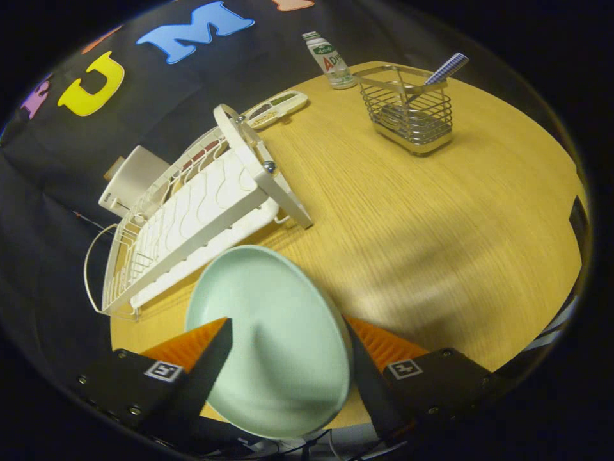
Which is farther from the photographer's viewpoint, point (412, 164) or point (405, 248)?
point (412, 164)

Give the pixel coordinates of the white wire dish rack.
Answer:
(191, 224)

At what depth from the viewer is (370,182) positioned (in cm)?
22.4

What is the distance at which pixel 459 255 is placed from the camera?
0.474 ft

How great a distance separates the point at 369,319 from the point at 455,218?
13.1cm

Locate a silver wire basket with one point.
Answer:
(409, 112)

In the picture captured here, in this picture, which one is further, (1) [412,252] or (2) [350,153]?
(2) [350,153]

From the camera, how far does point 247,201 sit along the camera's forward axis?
0.525 feet

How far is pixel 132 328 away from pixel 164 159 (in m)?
0.671

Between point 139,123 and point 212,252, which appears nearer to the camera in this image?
point 212,252

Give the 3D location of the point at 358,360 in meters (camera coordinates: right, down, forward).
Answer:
(0.031, 0.082, 0.094)

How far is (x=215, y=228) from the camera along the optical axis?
0.172m

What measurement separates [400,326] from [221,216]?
0.587 ft

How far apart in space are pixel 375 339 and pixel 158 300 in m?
0.356

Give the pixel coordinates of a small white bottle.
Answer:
(330,61)

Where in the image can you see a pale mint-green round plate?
(274, 346)

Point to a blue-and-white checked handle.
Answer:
(446,69)

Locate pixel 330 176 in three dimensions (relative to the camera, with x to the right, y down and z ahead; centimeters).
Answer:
(3.0, -7.7, 25.4)

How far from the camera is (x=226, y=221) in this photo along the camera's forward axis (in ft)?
0.556

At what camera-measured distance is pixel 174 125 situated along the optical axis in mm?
538

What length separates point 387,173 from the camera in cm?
22.0

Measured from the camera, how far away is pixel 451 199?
17.1 cm
